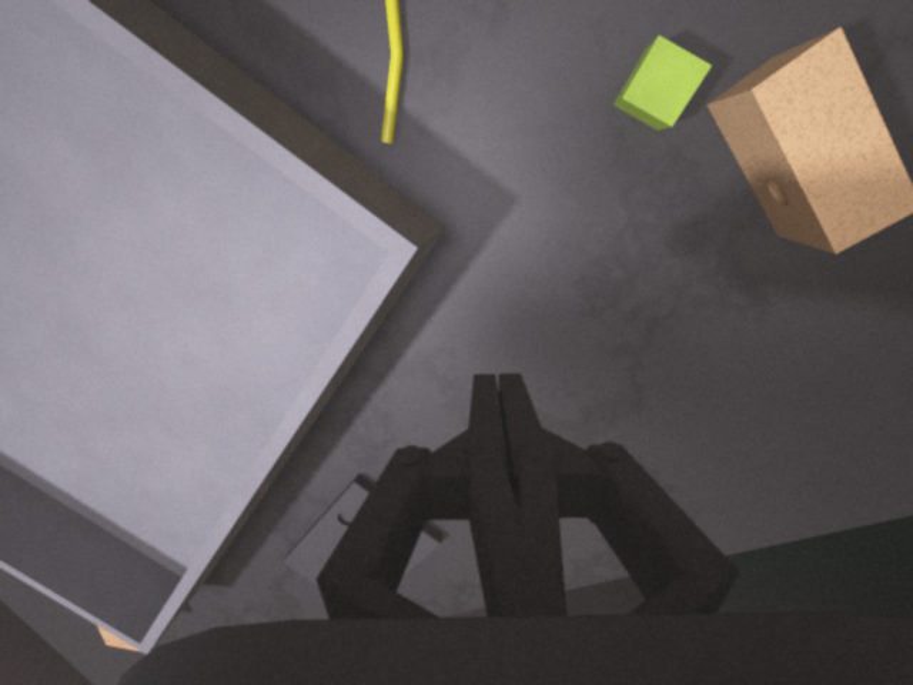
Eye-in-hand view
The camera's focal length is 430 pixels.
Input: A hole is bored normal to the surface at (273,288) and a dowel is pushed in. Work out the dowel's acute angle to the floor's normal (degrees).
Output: 0
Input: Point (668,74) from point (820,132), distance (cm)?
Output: 5.6
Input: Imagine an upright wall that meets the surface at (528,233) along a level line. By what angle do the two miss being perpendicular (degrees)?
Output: 0
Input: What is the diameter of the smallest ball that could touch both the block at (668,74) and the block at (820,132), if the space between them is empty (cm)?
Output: 1.2
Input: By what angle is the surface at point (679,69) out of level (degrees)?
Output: 0
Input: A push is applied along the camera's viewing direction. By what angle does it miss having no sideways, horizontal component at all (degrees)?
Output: 25
